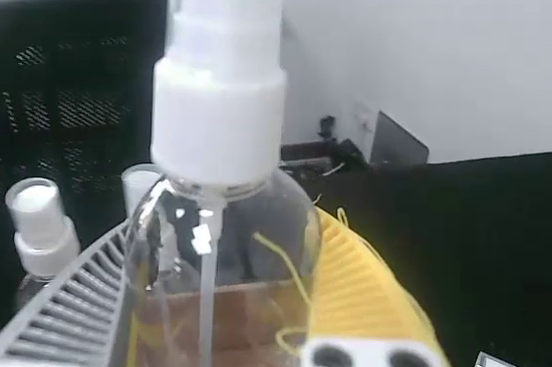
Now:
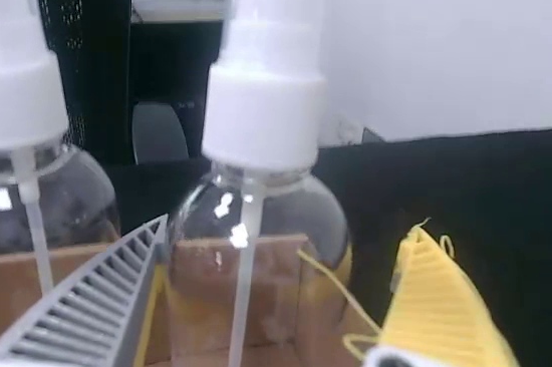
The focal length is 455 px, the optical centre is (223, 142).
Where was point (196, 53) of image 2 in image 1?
hidden
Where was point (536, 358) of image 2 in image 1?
out of view
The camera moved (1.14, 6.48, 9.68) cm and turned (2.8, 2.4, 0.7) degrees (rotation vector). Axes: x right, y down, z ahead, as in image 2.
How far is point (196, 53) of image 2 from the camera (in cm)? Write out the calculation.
Match in image 1: hidden, so can't triangulate
Depth ≈ 137.4 cm
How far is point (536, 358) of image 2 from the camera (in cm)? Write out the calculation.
Match in image 1: out of view, so can't triangulate
Depth ≈ 18.6 cm
